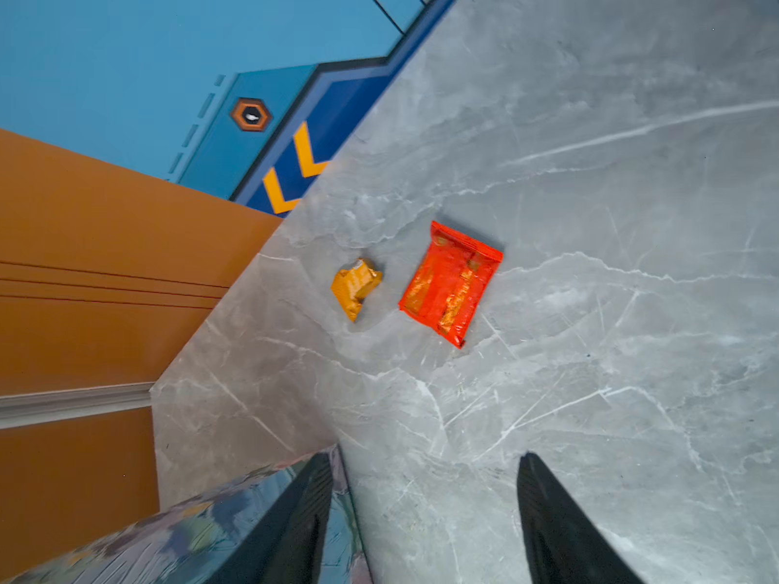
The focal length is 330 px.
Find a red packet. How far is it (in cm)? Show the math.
Pixel: (461, 262)
Endpoints: (428, 326), (469, 237)
Apparent span = √((469 - 428)² + (326 - 237)²) = 98 px
True span ≈ 9.3 cm
Distance from the camera = focal length · true span / apparent span = 330 · 9.3 / 98 = 31.3 cm
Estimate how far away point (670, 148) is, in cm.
24.7
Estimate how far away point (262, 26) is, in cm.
34.2
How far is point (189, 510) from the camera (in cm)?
27.8
